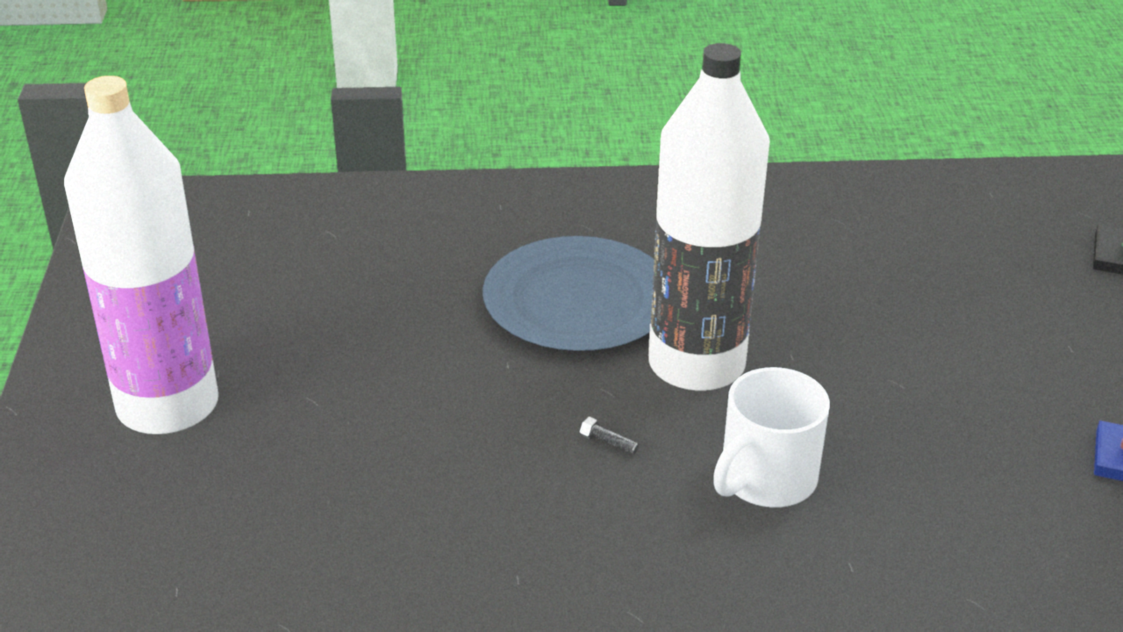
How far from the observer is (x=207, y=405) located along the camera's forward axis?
1312 millimetres

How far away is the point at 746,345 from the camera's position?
1.352m

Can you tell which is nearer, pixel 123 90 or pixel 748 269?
pixel 123 90

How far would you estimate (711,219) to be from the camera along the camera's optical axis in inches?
48.73

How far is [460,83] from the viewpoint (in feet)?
11.260

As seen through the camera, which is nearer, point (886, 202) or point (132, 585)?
point (132, 585)

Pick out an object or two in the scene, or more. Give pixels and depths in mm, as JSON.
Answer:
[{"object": "mug", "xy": [768, 452], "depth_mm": 1198}]

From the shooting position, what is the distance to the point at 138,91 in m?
3.390

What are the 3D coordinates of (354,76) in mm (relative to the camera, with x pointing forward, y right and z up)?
(3348, -458, 527)

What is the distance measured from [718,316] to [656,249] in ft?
0.254

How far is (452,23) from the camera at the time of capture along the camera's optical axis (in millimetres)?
3669

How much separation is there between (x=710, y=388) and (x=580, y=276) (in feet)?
0.656

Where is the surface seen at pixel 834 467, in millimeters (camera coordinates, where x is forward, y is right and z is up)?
(1271, 229, -127)

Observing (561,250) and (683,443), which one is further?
(561,250)

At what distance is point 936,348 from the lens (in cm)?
139.9

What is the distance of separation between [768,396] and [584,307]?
0.242 metres

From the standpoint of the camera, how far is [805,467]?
121.5 centimetres

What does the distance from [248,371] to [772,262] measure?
0.520 metres
